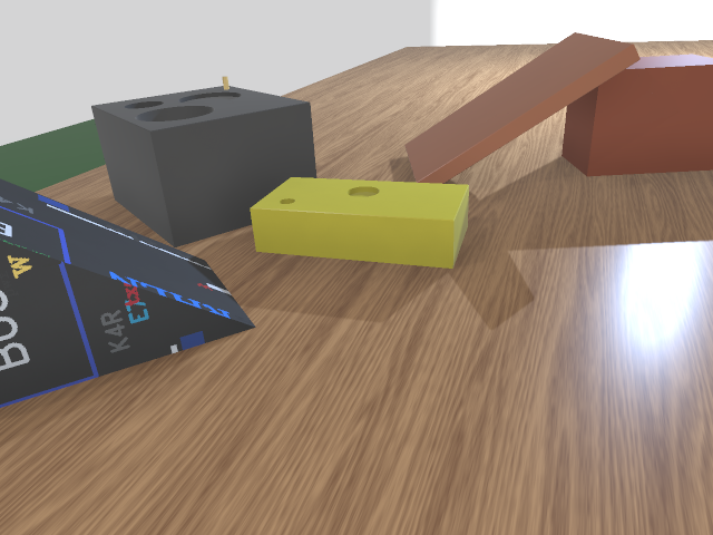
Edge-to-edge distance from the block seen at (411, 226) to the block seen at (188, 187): 0.007 m
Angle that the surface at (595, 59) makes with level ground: 31°
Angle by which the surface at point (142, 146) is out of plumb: 0°
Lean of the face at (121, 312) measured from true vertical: 0°
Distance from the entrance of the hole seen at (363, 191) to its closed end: 0.004 m
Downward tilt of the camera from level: 26°
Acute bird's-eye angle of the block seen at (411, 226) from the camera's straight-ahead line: 71°
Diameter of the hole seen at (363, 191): 0.020 m
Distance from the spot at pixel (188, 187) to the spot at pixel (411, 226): 0.142 m
